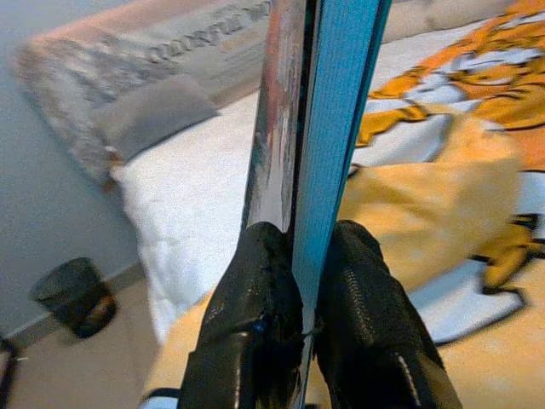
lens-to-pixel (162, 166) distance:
87.1cm
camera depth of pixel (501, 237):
26.4cm
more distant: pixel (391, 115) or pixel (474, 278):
Pixel (391, 115)
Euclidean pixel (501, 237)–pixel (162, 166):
76.5cm
